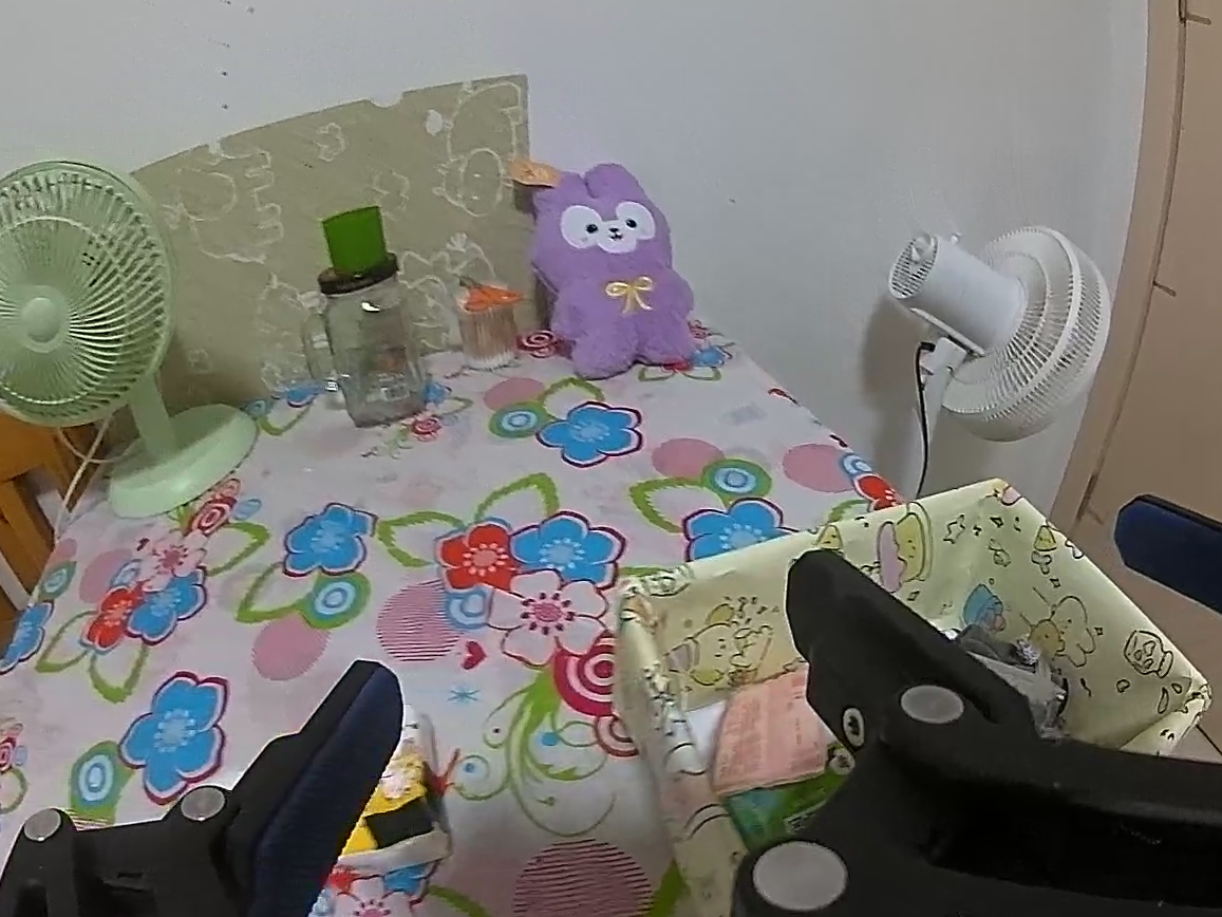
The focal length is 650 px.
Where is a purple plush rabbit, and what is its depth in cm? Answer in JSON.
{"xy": [615, 277], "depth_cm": 56.7}
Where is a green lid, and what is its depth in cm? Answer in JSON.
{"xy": [354, 242], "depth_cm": 46.3}
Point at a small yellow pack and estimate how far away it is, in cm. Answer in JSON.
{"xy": [402, 804], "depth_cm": 23.9}
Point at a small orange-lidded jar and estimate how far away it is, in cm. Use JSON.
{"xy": [486, 326], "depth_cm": 59.4}
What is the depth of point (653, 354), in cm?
59.6
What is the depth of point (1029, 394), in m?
0.644
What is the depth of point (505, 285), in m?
0.660
